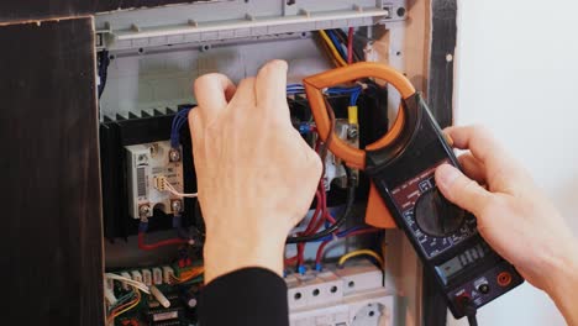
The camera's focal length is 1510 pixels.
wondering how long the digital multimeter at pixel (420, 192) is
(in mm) About 235 mm
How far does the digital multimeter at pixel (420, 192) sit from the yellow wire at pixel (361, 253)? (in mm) About 176 mm
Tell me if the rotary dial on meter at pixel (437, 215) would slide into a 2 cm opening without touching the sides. No
